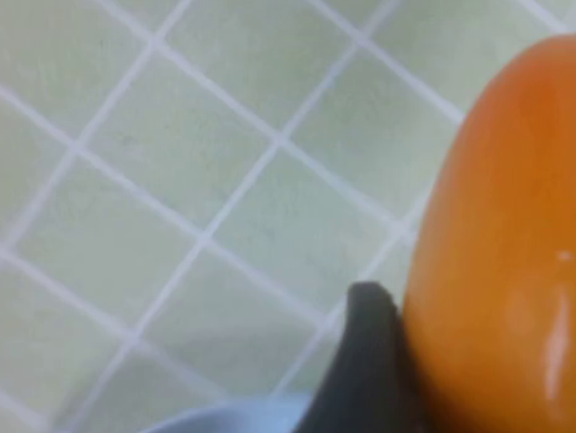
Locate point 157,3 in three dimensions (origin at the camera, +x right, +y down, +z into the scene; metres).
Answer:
(-0.041, -0.067, 0.238)

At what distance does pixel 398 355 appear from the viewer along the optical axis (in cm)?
9.2

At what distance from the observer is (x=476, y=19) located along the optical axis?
242 millimetres

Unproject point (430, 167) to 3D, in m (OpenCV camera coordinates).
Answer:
(0.047, -0.016, 0.248)

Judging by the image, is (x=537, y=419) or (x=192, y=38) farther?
(x=192, y=38)

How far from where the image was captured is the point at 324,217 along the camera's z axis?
0.25 metres

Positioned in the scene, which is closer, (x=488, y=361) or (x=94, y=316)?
(x=488, y=361)

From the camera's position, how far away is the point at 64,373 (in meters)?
0.26

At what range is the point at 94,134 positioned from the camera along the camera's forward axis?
244 millimetres

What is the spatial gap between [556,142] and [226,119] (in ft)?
0.53

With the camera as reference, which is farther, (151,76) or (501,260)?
(151,76)

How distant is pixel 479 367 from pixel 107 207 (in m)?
0.18

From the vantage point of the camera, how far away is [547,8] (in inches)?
9.54

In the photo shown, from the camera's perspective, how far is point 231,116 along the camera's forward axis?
0.800ft

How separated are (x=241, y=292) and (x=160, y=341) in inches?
1.24

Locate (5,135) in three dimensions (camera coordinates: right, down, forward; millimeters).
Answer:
(-90, -26, 243)

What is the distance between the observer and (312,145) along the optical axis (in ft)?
0.81

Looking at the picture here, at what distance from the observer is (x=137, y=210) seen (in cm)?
24.8

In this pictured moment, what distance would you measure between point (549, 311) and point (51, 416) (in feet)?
0.68

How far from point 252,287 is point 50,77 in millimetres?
93

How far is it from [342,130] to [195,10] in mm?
60
